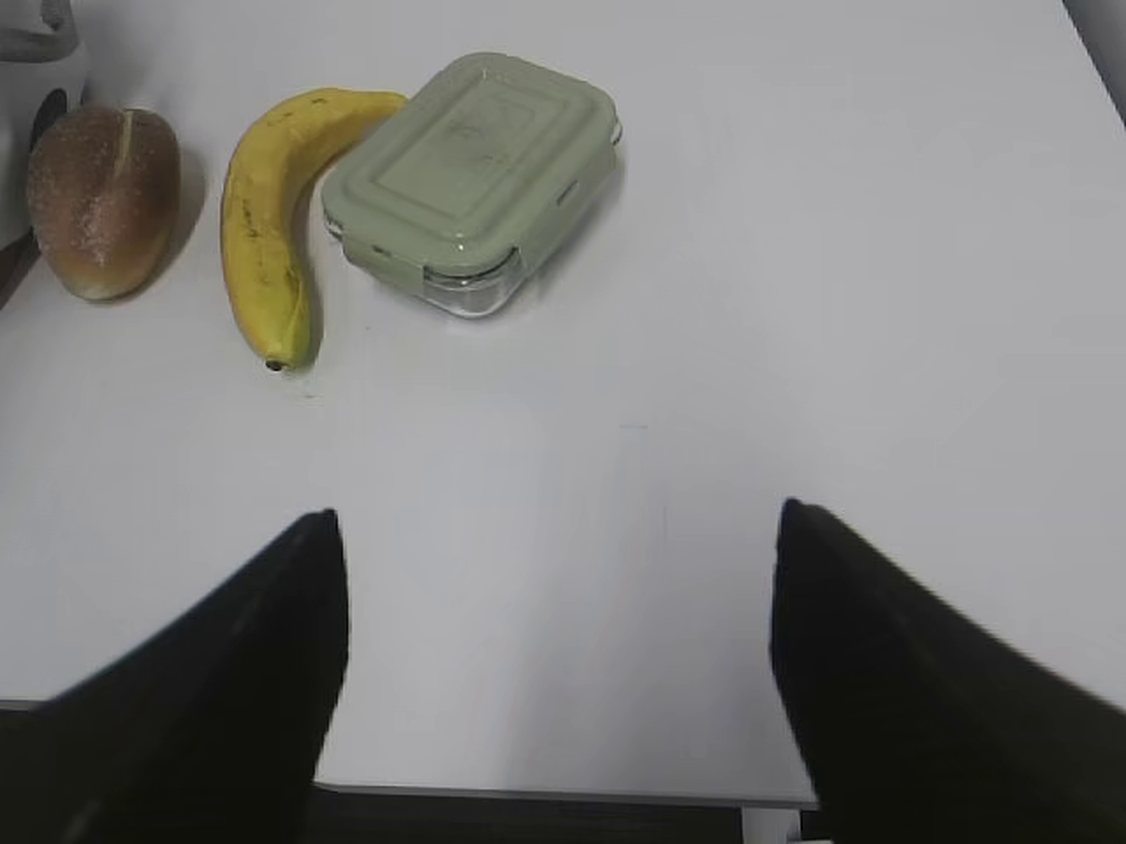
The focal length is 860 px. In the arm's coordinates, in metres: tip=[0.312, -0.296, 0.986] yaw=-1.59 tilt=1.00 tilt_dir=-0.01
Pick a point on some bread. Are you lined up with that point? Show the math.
Bread: pixel (102, 167)
Going straight down, the gripper lands at: (560, 802)
Gap right in the image ≈ -0.213 m
Gap up in the image ≈ 0.273 m
Image right, in the arm's axes = (cos(yaw), sin(yaw)) = (cos(-1.59), sin(-1.59)) = (-0.019, -1.000)
Image up, in the arm's axes = (-sin(yaw), cos(yaw)) = (1.000, -0.019)
Move = gap right · image right + gap up · image up = -0.213 · (-0.019, -1.000) + 0.273 · (1.000, -0.019) = (0.277, 0.208) m
Target = tip + move = (0.312, -0.296) + (0.277, 0.208) = (0.589, -0.088) m
Distance to move = √(0.277² + 0.208²) = 0.346 m
Lined up (within 0.02 m)? 0.346 ≥ 0.02, so no
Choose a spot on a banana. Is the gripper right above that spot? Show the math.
Banana: pixel (307, 130)
Going straight down, the gripper lands at: (560, 802)
Gap right in the image ≈ -0.131 m
Gap up in the image ≈ 0.329 m
Image right, in the arm's axes = (cos(yaw), sin(yaw)) = (cos(-1.59), sin(-1.59)) = (-0.019, -1.000)
Image up, in the arm's axes = (-sin(yaw), cos(yaw)) = (1.000, -0.019)
Move = gap right · image right + gap up · image up = -0.131 · (-0.019, -1.000) + 0.329 · (1.000, -0.019) = (0.331, 0.125) m
Target = tip + move = (0.312, -0.296) + (0.331, 0.125) = (0.643, -0.171) m
Distance to move = √(0.331² + 0.125²) = 0.354 m
Lined up (within 0.02 m)? 0.354 ≥ 0.02, so no
